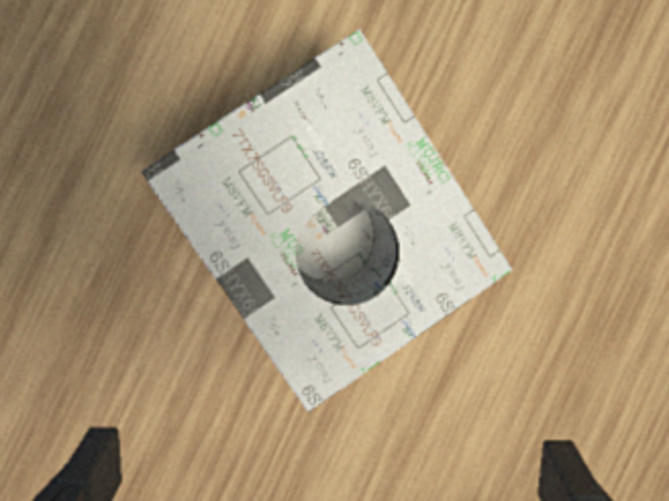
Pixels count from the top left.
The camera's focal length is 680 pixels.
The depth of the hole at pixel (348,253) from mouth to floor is 0.049 m.
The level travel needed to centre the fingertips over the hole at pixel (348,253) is 0.032 m.
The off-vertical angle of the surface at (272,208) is 90°.
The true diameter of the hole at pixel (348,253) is 0.037 m.
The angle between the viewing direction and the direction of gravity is 11°.
